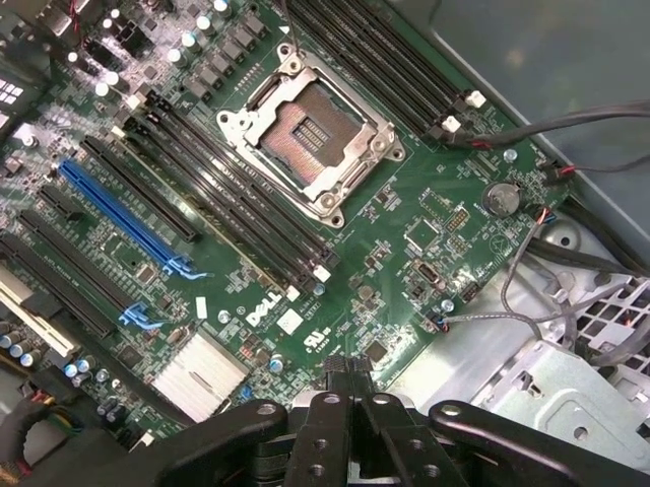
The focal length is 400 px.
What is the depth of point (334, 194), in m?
0.247
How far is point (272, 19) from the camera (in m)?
0.245
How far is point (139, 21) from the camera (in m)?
0.247
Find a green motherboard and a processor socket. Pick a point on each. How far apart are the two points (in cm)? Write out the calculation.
Green motherboard: at (418, 244), depth ≈ 25.2 cm
Processor socket: at (306, 131), depth ≈ 24.7 cm
Offset across the image ≈ 9.9 cm
Depth offset = 25.2 - 24.7 = 0.5 cm
Straight-line distance = √(offset across the image² + depth offset²) = √(9.9² + 0.5²) = 9.9 cm
